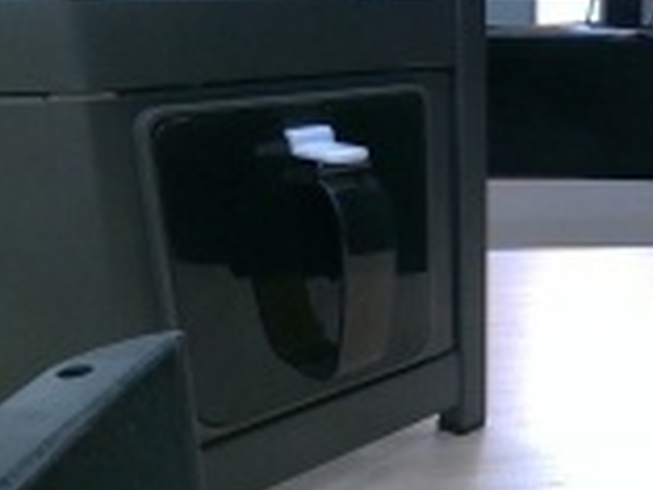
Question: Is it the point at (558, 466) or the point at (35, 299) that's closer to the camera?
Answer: point at (35, 299)

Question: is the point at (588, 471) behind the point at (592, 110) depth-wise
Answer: No

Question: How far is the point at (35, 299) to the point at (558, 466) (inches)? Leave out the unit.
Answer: 4.5

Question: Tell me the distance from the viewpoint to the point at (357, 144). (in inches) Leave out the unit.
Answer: 7.0

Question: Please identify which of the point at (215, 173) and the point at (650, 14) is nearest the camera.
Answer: point at (215, 173)

